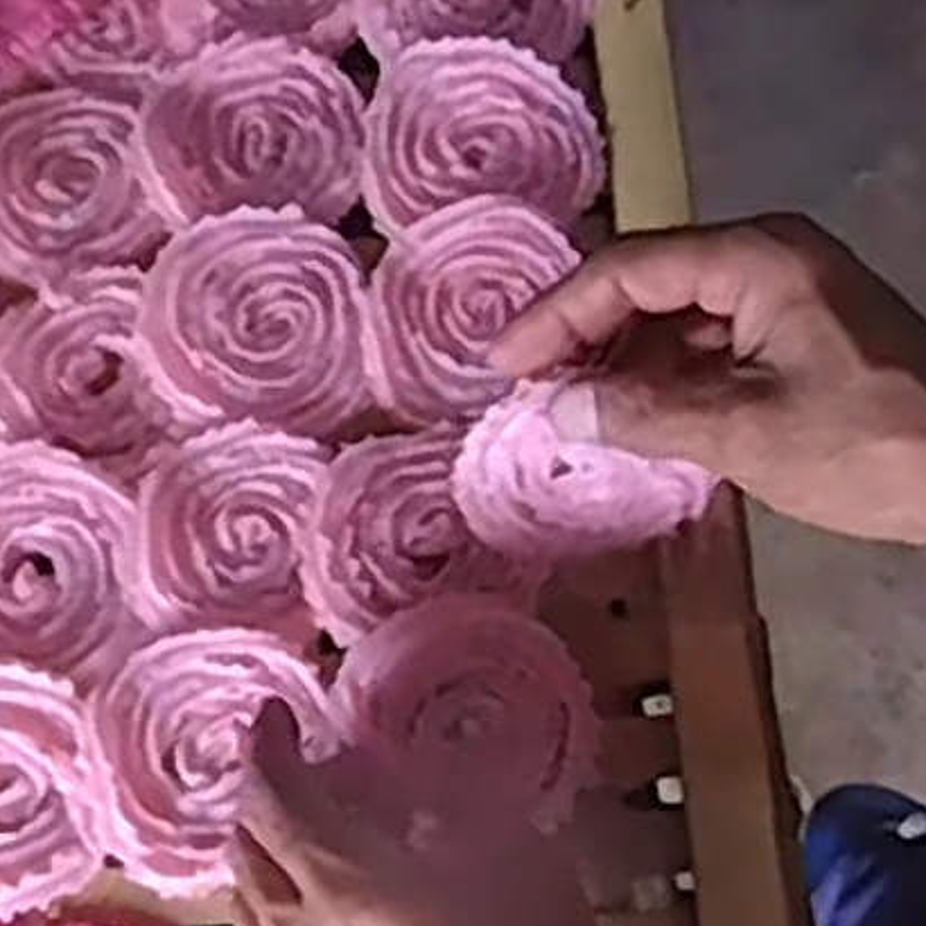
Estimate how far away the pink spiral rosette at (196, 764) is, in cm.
49.3
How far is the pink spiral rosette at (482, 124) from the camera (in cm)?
56.9
